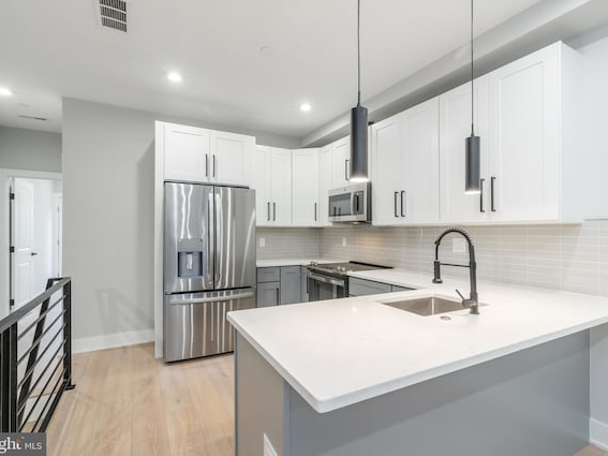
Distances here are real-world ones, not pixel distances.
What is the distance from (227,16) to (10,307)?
15.9 ft

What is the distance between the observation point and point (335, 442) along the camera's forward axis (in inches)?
42.2

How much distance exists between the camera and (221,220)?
11.0ft

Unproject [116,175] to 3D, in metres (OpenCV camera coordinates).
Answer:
(-2.05, -0.57, 3.64)

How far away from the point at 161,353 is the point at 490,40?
386cm

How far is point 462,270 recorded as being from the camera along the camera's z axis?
2.73 m

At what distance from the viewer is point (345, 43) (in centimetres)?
233

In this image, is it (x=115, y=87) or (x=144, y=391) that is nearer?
(x=144, y=391)

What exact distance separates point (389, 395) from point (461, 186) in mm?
1709

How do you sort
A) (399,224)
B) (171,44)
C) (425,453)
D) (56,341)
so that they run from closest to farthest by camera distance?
(425,453) < (171,44) < (399,224) < (56,341)

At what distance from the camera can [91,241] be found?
3.53 meters

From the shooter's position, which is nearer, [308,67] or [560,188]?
[560,188]

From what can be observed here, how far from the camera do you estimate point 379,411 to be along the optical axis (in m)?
1.15

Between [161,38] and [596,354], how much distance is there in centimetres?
349

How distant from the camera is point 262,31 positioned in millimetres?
2221

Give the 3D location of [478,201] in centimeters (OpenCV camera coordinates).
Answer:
(122, -19, 223)

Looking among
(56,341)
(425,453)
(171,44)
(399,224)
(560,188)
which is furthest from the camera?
(56,341)

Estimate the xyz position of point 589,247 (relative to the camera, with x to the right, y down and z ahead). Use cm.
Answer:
(175, 12, 193)

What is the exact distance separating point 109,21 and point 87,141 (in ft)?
5.82

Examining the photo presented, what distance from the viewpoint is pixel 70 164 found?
3.44m

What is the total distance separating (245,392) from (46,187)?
6.82m

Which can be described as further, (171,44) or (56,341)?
(56,341)

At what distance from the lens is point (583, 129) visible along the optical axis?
6.32ft
